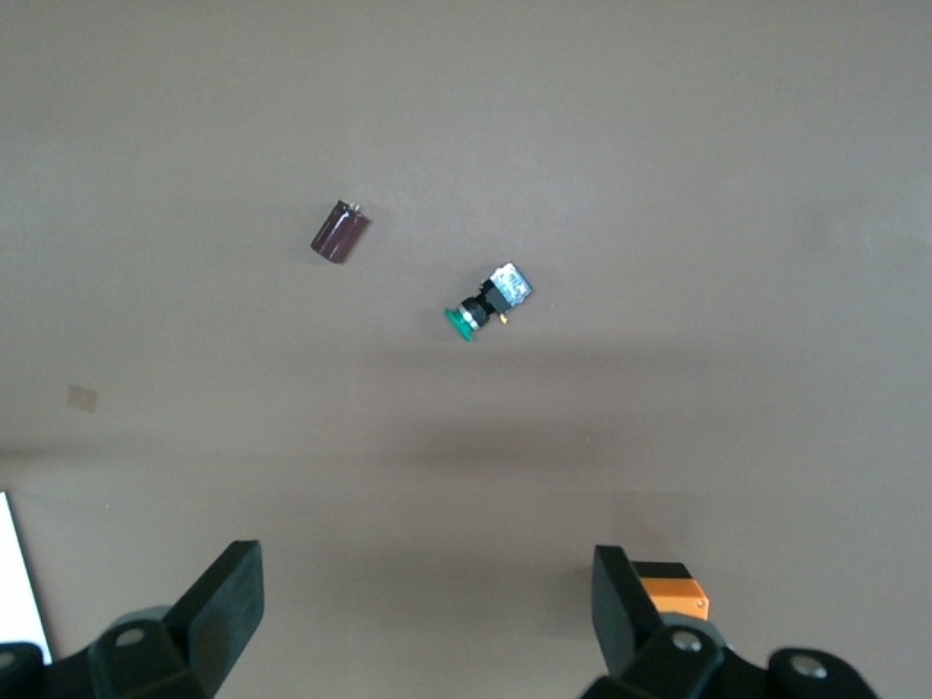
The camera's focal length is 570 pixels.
Query: Determine the vertical component, in the gripper camera image, of the dark purple cylinder at pixel <344, 224>'s offset from the gripper's pointing line. (Unit: mm) Tell me briefly.
Result: Around 133 mm up, I think.
Query: What direction, left or right, puts the gripper in line with the dark purple cylinder at pixel <344, 224>? Tell me briefly.
Result: The dark purple cylinder at pixel <344, 224>? left.
